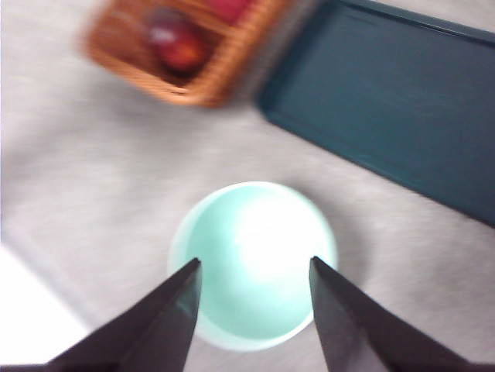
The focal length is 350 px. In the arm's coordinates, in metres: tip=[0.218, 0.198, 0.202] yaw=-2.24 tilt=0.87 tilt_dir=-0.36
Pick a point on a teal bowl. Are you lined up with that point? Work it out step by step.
Teal bowl: pixel (255, 234)
Spot straight below the gripper: (330, 315)
Offset right in the image ≈ -0.060 m
Offset up in the image ≈ 0.070 m
Image right, in the arm's axes = (cos(yaw), sin(yaw)) = (cos(-2.24), sin(-2.24)) = (-0.620, -0.784)
Image up, in the arm's axes = (-sin(yaw), cos(yaw)) = (0.784, -0.620)
Move = offset right × image right + offset up × image up = -0.060 × (-0.620, -0.784) + 0.070 × (0.784, -0.620) = (0.092, 0.004) m
Goal = tip + move = (0.218, 0.198) + (0.092, 0.004) = (0.310, 0.202) m
Distance to move = √(0.092² + 0.004²) = 0.092 m
Lined up (within 0.02 m)? 0.092 ≥ 0.02, so no
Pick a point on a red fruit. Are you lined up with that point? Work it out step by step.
Red fruit: pixel (178, 43)
Spot straight below the gripper: (330, 315)
Offset right in the image ≈ -0.115 m
Offset up in the image ≈ 0.251 m
Image right, in the arm's axes = (cos(yaw), sin(yaw)) = (cos(-2.24), sin(-2.24)) = (-0.620, -0.784)
Image up, in the arm's axes = (-sin(yaw), cos(yaw)) = (0.784, -0.620)
Move = offset right × image right + offset up × image up = -0.115 × (-0.620, -0.784) + 0.251 × (0.784, -0.620) = (0.268, -0.065) m
Goal = tip + move = (0.218, 0.198) + (0.268, -0.065) = (0.486, 0.133) m
Distance to move = √(0.268² + (-0.065)²) = 0.276 m
Lined up (within 0.02 m)? 0.276 ≥ 0.02, so no
